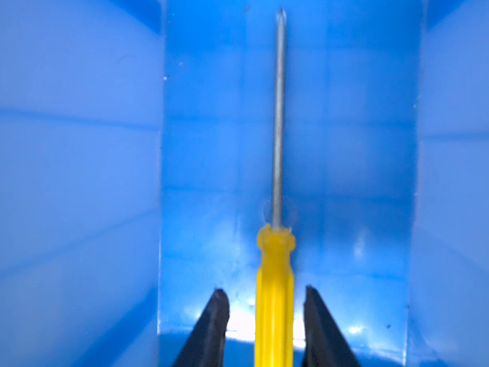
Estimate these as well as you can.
Estimate the distance from the camera to the screwdriver located at <277, 168>. (in mm) No need to be exact. Write numbers in words. -> One hundred twenty-nine millimetres.
The gripper should point straight at the screwdriver located at <277, 168>. How far must it move in each in-plane direction, in mm? No need to be exact. Write numbers in words. -> Seven millimetres to the right / twenty-one millimetres up.
